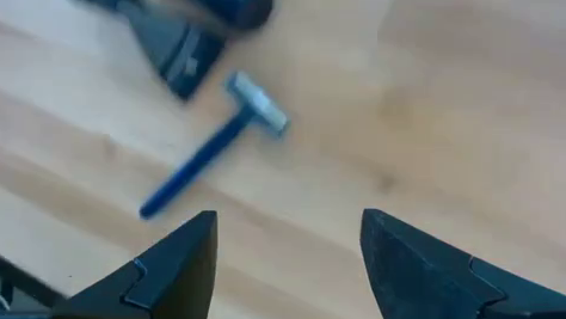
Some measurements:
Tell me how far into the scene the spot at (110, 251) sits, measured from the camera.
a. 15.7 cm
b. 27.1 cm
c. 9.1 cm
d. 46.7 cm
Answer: b. 27.1 cm
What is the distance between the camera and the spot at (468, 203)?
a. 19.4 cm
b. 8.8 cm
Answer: a. 19.4 cm
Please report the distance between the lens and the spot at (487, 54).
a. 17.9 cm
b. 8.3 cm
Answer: a. 17.9 cm
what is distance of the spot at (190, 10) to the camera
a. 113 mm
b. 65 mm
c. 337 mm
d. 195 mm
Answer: d. 195 mm
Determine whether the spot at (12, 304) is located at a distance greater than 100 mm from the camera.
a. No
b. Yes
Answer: b. Yes
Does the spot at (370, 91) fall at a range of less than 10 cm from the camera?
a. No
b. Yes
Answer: a. No
